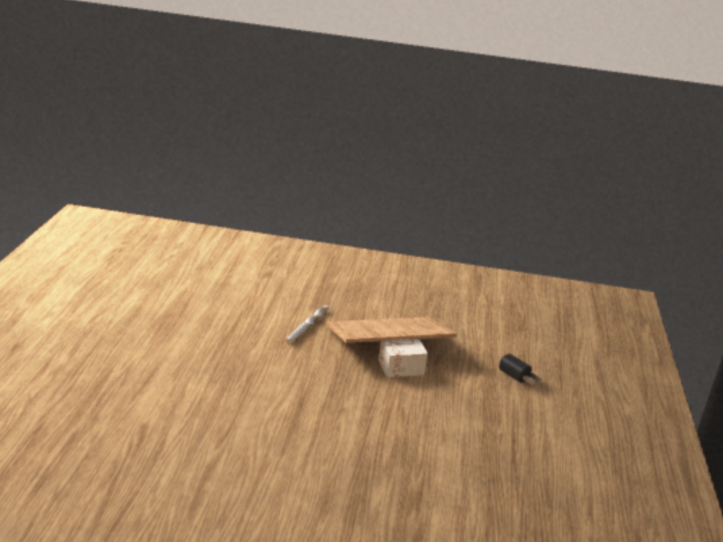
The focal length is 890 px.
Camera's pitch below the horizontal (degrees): 27
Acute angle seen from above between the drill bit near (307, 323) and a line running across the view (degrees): 65
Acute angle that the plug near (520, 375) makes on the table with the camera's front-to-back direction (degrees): 43
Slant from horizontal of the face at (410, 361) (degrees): 88
